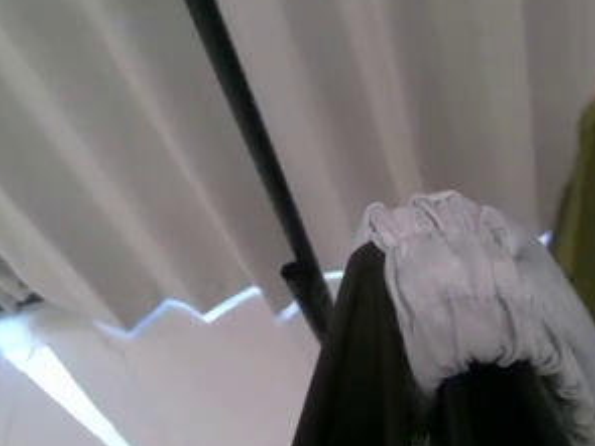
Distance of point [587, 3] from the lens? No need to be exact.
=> From the viewpoint of this photo, point [587, 3] is 1.10m away.
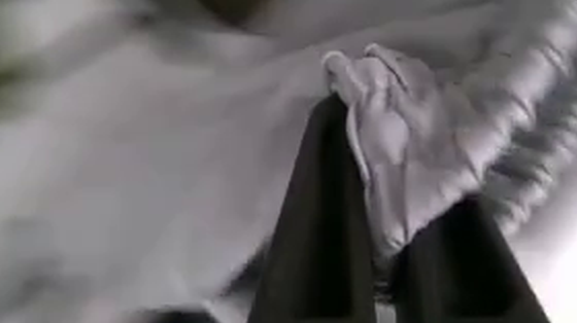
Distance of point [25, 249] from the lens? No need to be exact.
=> From the viewpoint of this photo, point [25, 249] is 0.98m away.
